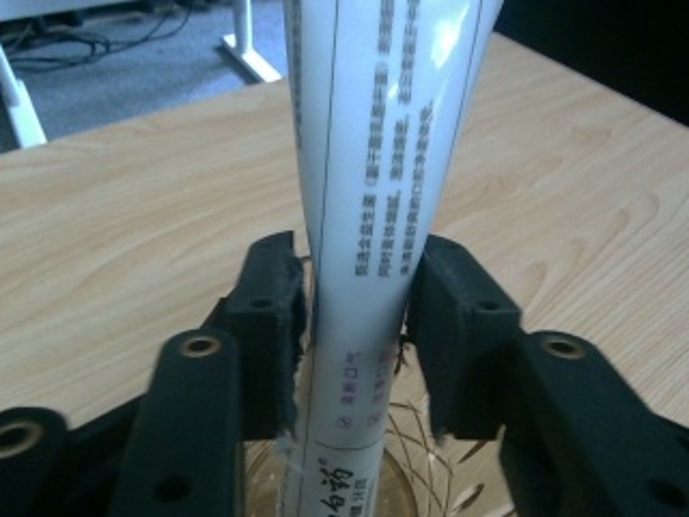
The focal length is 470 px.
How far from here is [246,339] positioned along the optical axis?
75 millimetres

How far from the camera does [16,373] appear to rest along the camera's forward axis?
0.625ft

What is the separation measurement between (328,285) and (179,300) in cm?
15.6

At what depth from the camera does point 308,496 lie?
11.2 cm

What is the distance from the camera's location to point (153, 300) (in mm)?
224

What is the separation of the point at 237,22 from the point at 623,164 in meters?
1.462

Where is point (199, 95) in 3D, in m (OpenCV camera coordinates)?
(-0.460, -0.513, 1.443)

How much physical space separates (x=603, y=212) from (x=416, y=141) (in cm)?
27.3

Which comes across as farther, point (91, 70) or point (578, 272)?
point (91, 70)

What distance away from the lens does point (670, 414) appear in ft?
0.711

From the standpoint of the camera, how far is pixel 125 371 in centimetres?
19.8

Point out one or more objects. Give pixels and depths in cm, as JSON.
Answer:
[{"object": "white tube", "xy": [371, 216], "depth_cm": 8.7}]

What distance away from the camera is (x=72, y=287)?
0.224 meters

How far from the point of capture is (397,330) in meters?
0.098

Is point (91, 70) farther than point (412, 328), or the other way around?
point (91, 70)

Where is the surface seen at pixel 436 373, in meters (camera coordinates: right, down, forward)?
(0.017, 0.021, 0.088)

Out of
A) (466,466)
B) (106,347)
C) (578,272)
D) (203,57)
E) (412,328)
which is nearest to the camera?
(412,328)

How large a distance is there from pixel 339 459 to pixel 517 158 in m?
0.289
